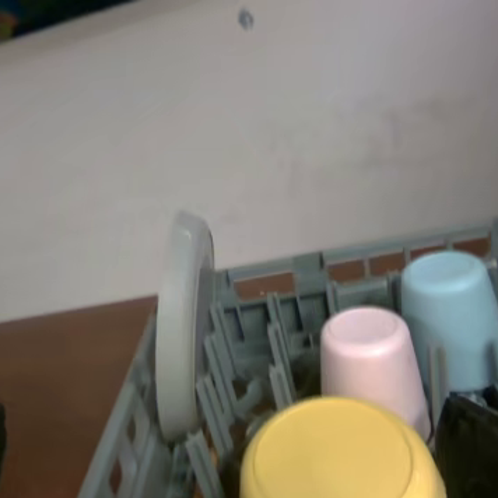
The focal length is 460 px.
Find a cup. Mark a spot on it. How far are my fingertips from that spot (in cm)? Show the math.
Where the fingertips would meet: at (217, 417), depth ~ 9.5 cm
Cup: at (370, 368), depth ~ 28.6 cm
Ahead = object depth - fingertip depth = 28.6 - 9.5 = 19.1 cm
Right of the fingertips ~ 9.6 cm
Down from the fingertips ~ 4.0 cm
Distance = sqrt(ahead**2 + right**2 + down**2) = sqrt(19.1**2 + 9.6**2 + 4.0**2) = 21.7 cm
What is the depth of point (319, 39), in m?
0.539
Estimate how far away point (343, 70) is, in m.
0.549
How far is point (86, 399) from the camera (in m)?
0.497
